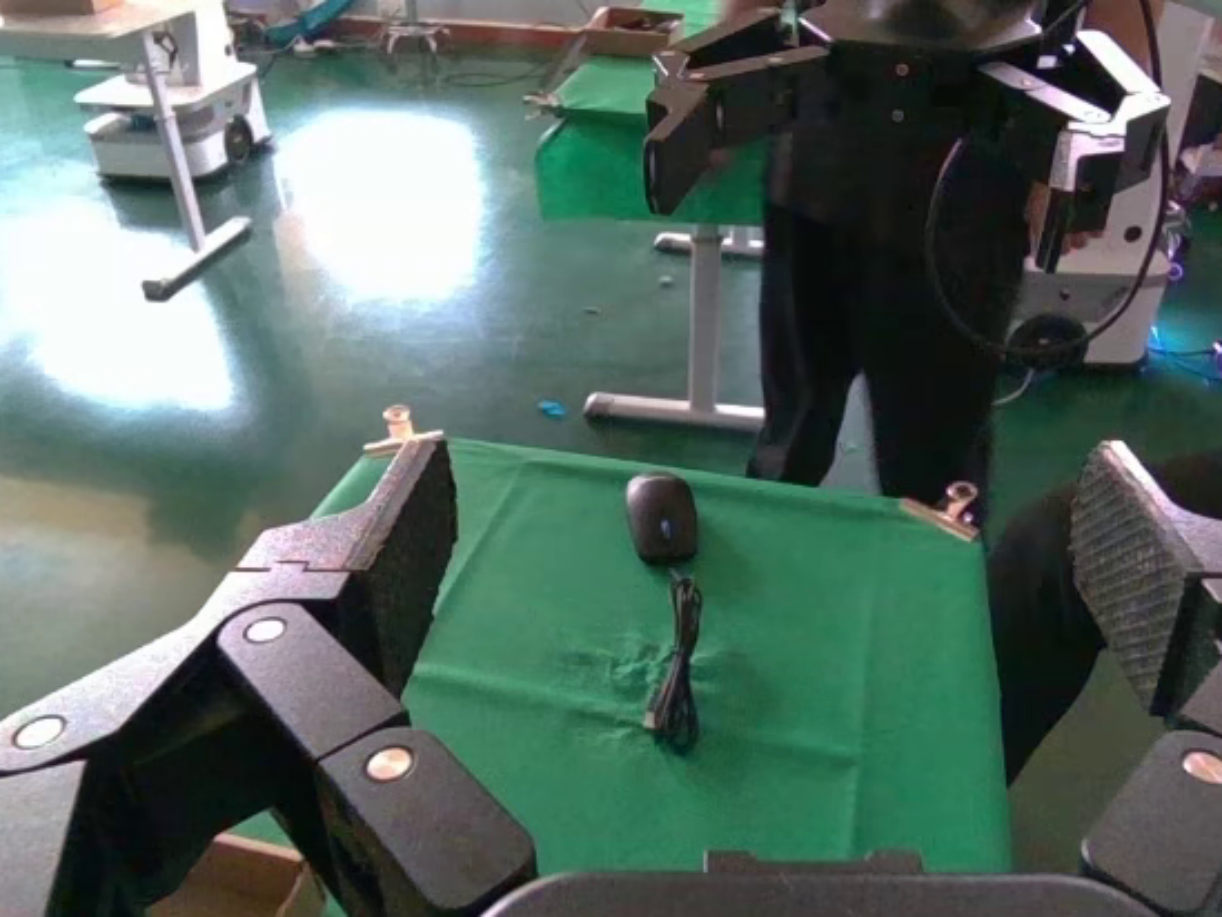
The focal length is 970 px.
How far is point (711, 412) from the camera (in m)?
2.226
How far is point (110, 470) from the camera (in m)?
2.003
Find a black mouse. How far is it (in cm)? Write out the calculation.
Position in the image: (659, 504)
Edges: (657, 472), (665, 563)
Apparent span = √((665 − 657)² + (563 − 472)²) = 91 px
True span ≈ 8.2 cm
Distance = focal length × true span ÷ apparent span = 970 × 8.2 ÷ 91 = 87.4 cm
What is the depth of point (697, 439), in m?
2.229
